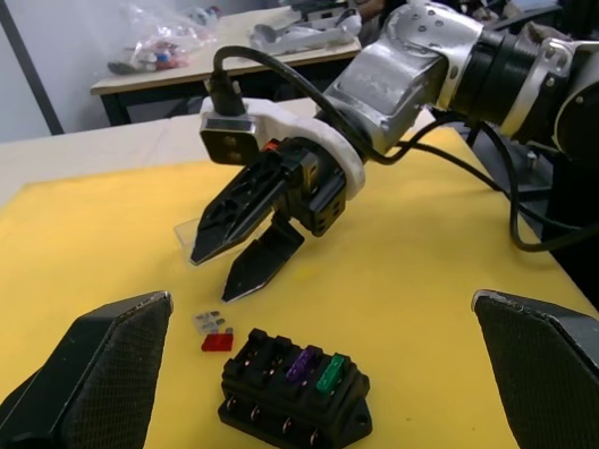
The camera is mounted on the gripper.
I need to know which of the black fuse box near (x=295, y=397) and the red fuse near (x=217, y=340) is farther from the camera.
the red fuse
